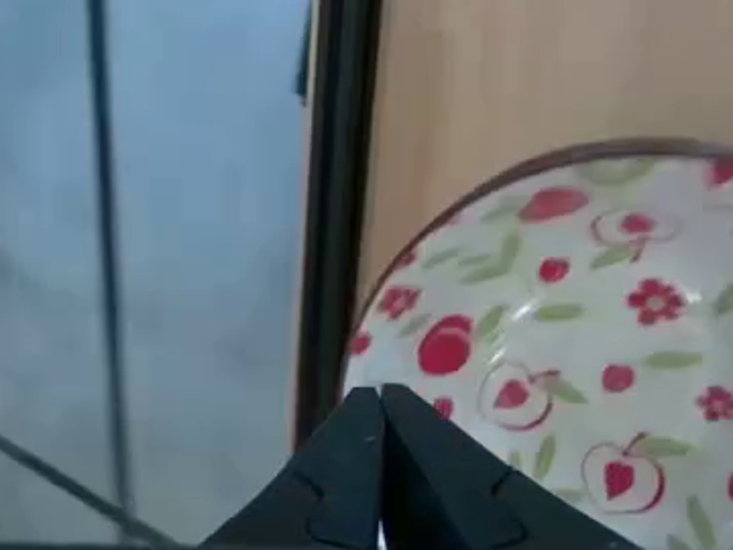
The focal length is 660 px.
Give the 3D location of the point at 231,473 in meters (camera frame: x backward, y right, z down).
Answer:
(-1.556, -0.330, 0.482)

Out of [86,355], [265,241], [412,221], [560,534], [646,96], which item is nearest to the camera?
[560,534]

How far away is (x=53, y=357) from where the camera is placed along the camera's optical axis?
187.3 centimetres

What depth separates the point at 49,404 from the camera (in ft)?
6.347

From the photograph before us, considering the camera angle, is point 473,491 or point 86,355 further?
point 86,355

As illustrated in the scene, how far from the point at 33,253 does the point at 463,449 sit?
200.1 centimetres

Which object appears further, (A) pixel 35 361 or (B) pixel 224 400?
(A) pixel 35 361

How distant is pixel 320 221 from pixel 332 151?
34 millimetres

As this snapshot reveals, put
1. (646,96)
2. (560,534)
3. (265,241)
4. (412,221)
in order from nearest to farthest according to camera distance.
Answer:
(560,534) → (646,96) → (412,221) → (265,241)

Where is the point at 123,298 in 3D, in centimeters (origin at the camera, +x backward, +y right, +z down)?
(-165.1, -62.8, 6.0)

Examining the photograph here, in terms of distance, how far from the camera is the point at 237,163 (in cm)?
137.2

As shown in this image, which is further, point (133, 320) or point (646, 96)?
point (133, 320)

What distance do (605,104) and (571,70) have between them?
0.73 inches

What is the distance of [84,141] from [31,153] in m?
0.240

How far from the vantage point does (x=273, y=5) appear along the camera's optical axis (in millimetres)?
1259

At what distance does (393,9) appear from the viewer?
11.21 inches

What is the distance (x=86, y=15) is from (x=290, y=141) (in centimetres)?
67.0

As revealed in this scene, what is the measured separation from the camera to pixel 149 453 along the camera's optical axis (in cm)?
171.8

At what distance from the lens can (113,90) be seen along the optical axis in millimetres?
1527

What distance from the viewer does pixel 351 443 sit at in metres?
0.081

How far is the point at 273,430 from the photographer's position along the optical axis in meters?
1.451

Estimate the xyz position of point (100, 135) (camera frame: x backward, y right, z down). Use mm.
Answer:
(-1587, -655, -343)

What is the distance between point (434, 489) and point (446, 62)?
237 millimetres
